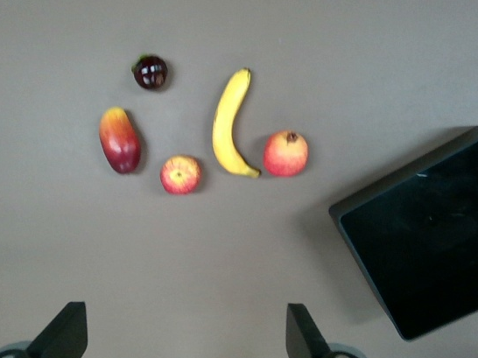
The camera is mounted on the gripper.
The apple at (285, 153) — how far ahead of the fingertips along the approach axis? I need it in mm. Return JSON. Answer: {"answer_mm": 400}
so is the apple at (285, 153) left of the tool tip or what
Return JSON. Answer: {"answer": false}
